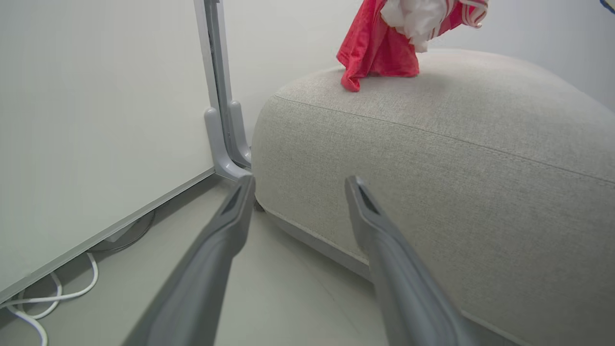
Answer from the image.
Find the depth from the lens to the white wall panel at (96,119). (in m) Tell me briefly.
The white wall panel at (96,119) sits 0.39m from the camera.

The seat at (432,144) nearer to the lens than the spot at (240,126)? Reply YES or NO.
YES

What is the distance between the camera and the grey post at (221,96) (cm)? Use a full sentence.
The grey post at (221,96) lies at roughly 61cm from the camera.

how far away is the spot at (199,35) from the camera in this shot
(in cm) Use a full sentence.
The spot at (199,35) has a depth from the camera of 50cm.

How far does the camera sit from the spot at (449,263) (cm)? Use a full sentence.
The spot at (449,263) has a depth from the camera of 28cm.

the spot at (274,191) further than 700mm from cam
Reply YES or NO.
NO

